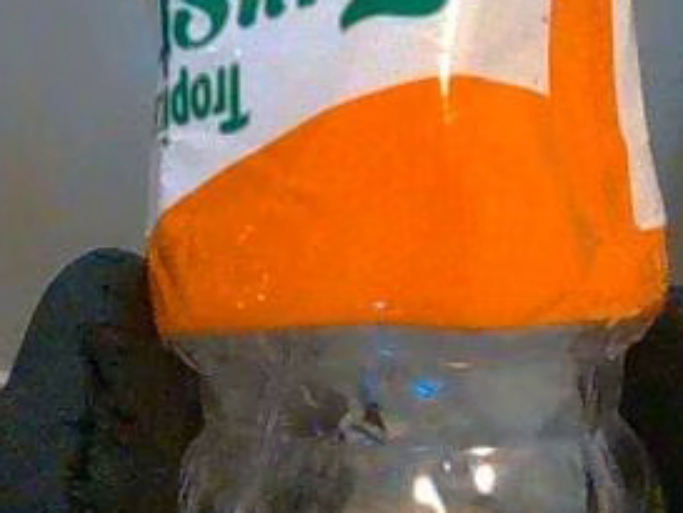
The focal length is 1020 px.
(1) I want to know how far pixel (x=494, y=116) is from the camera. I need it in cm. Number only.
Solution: 6.7
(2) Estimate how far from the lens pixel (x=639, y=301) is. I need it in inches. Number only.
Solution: 2.8
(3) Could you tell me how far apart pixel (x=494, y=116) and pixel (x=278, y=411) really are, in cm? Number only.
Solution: 2.6
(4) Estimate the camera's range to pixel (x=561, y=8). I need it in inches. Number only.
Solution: 2.7
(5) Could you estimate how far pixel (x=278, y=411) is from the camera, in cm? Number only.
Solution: 7.3
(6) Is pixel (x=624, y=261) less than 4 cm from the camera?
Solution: No
